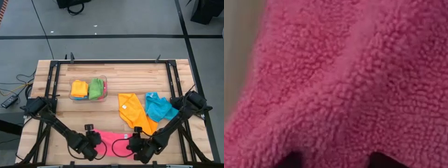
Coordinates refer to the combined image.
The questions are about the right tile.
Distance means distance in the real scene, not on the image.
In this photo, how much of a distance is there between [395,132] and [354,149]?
1.6cm

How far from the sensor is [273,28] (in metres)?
0.12

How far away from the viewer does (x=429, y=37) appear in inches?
4.44

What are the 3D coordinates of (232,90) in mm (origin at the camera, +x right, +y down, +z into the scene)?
(-43, 3, 121)

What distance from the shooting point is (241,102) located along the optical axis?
0.11 metres

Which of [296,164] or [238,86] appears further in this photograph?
[238,86]

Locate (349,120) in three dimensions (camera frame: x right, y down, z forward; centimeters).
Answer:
(0.5, 1.3, 10.6)

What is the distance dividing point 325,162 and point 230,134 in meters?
0.04

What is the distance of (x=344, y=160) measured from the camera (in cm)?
10.6

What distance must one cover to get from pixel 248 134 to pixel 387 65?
0.184ft

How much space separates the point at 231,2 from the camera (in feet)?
0.42

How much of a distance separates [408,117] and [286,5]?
0.06 meters

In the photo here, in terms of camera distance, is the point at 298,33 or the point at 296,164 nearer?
the point at 296,164

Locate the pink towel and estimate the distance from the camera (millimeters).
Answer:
(334, 147), 105 millimeters

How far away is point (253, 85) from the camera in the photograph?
0.371 feet

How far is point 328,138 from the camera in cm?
10.4

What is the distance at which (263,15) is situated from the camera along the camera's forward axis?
12.3 cm
